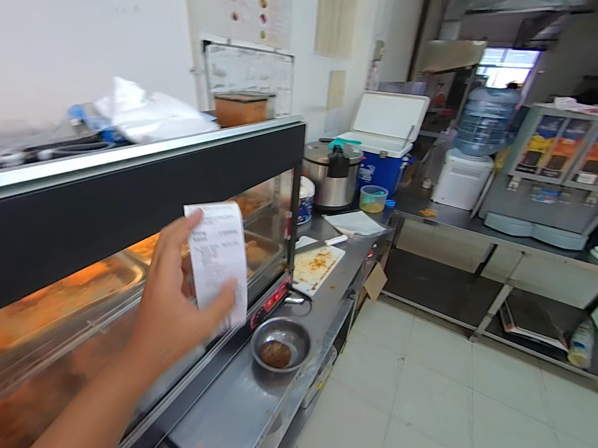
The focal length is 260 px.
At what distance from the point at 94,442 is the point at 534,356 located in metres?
1.99

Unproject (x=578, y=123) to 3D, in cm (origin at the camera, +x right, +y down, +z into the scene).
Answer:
(123.8, -44.8, 114.0)

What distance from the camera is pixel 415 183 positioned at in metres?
1.97

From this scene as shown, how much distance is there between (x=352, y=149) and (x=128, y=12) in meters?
1.12

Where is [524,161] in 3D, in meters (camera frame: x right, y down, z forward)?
(1.120, -0.313, 1.275)

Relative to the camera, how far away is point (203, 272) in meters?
0.27

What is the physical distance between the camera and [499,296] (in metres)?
1.46

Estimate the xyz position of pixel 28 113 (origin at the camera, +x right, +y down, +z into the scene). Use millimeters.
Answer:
(-646, -263, 614)

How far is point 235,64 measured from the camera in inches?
39.38

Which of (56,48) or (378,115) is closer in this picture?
(56,48)

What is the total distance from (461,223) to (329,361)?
1.18 meters

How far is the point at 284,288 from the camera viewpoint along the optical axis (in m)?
0.93

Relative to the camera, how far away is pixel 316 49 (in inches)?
58.59

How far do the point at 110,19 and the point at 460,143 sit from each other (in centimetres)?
170.4

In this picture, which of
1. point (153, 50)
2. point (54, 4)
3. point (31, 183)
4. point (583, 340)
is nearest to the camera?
point (31, 183)

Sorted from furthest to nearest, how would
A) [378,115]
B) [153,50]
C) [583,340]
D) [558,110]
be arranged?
1. [378,115]
2. [583,340]
3. [558,110]
4. [153,50]

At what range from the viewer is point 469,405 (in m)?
1.22

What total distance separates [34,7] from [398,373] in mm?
1967

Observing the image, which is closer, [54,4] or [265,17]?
[54,4]

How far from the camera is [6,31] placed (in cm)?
53.1

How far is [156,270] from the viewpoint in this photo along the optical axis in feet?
0.78

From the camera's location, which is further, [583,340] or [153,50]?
[583,340]

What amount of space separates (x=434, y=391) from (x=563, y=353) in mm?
688
